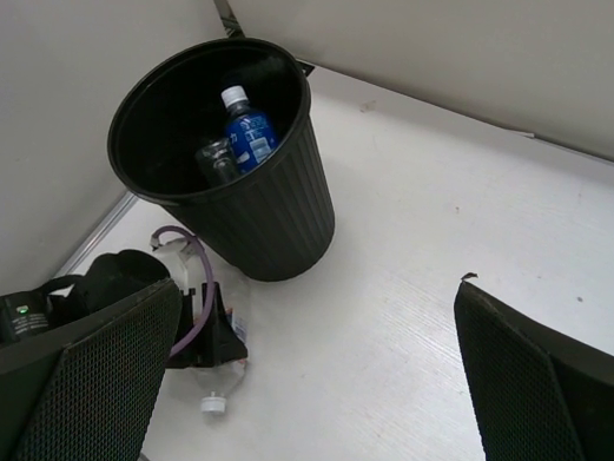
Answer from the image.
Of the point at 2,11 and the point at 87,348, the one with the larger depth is the point at 2,11.
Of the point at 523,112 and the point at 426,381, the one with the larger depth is the point at 523,112.
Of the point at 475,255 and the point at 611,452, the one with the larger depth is the point at 475,255.
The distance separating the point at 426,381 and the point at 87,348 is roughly 0.540 m.
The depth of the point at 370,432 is 0.562 m.
